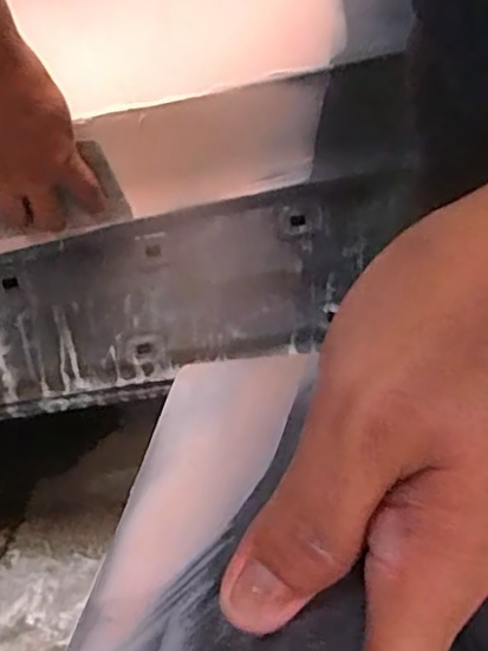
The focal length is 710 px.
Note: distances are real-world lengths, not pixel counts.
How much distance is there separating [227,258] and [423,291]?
526mm

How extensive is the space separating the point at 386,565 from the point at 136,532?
0.093 meters

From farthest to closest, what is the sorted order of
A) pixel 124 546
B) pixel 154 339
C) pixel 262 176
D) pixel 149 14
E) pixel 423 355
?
pixel 154 339
pixel 262 176
pixel 149 14
pixel 124 546
pixel 423 355

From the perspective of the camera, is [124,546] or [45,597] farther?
[45,597]

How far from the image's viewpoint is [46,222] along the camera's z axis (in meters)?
0.570

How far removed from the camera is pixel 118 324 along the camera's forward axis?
26.48 inches

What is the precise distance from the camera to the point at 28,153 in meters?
0.508

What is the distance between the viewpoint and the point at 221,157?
60.2 cm

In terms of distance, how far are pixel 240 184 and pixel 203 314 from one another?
0.137 metres

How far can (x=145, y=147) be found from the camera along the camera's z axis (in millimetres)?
582

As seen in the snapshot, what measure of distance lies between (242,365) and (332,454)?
90 mm

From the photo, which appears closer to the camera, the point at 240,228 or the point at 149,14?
the point at 149,14

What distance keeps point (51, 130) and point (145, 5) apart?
0.131 metres

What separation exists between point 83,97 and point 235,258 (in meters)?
0.201

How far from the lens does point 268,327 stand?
0.703m

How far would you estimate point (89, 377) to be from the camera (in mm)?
691

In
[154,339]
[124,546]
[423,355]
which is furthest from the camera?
[154,339]

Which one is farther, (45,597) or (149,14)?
(45,597)

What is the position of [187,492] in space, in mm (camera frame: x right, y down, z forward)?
(-17, 51, 214)

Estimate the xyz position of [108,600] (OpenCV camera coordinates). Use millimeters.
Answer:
(-40, 81, 202)

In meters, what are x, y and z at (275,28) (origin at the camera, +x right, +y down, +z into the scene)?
(0.024, -0.229, 0.572)

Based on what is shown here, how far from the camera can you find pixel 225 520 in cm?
19.7

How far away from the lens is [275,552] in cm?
15.6
